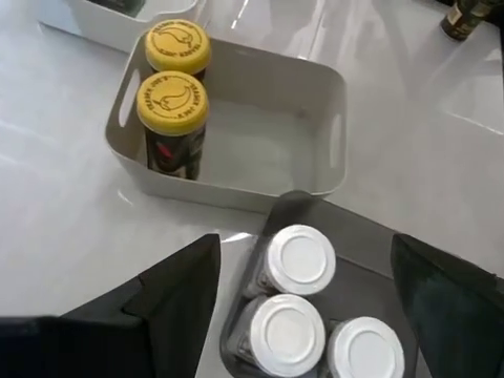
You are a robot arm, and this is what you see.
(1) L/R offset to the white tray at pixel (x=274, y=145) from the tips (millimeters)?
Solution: 16 millimeters left
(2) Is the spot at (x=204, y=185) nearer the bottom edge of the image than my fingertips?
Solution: no
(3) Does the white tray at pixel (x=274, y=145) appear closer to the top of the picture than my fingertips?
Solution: yes
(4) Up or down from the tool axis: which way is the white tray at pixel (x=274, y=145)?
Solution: down
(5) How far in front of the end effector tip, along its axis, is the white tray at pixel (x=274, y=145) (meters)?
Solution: approximately 0.27 meters
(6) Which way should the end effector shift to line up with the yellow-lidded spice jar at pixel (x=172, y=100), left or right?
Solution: left
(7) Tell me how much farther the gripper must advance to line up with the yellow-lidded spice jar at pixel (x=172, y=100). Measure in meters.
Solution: approximately 0.15 meters
